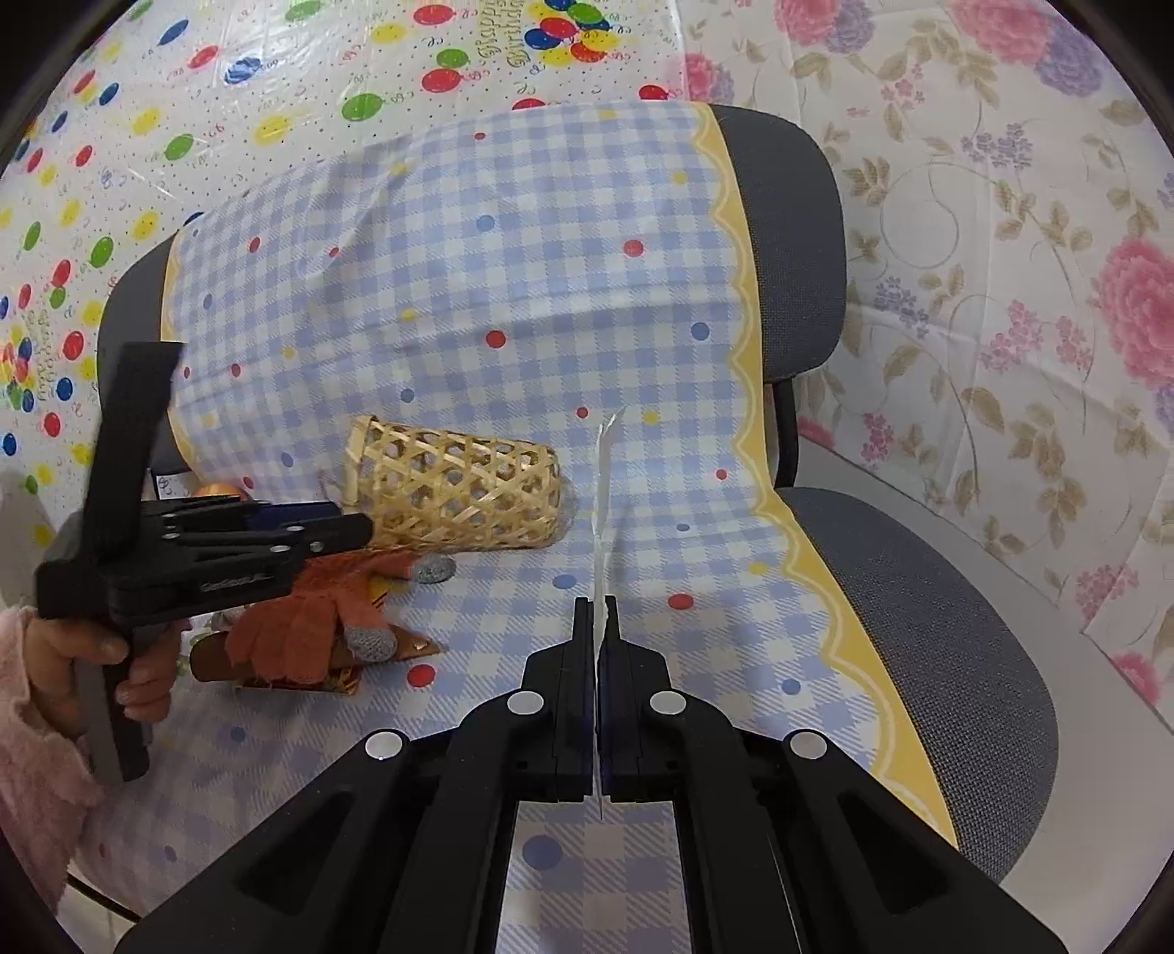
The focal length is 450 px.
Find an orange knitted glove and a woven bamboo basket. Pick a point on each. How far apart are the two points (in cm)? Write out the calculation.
Orange knitted glove: pixel (287, 634), depth ≈ 18.5 cm
Woven bamboo basket: pixel (430, 488), depth ≈ 25.6 cm
Gap in the image plane ≈ 9.6 cm
Depth gap = 25.6 − 18.5 = 7.1 cm
Straight-line distance = √(gap in the image plane² + depth gap²) = √(9.6² + 7.1²) = 11.9 cm
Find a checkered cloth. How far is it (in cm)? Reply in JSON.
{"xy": [462, 233], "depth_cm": 29.9}
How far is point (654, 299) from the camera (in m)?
0.320
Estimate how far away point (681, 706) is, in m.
0.076
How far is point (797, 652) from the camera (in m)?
0.207
